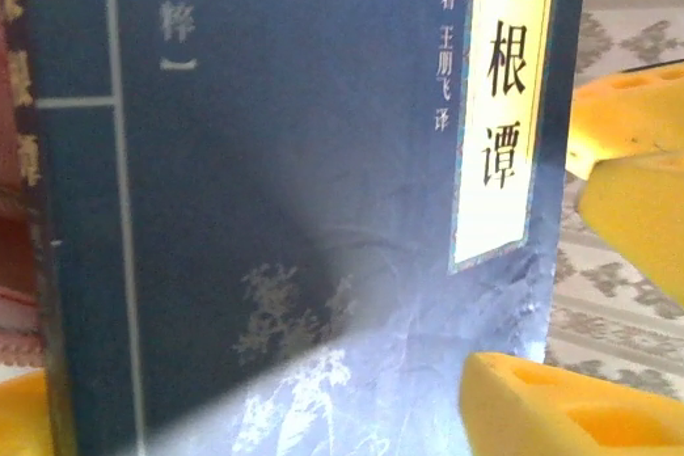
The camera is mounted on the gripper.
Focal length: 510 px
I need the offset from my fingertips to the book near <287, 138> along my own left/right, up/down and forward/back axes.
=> Left by 0 cm, up by 5 cm, forward by 0 cm.
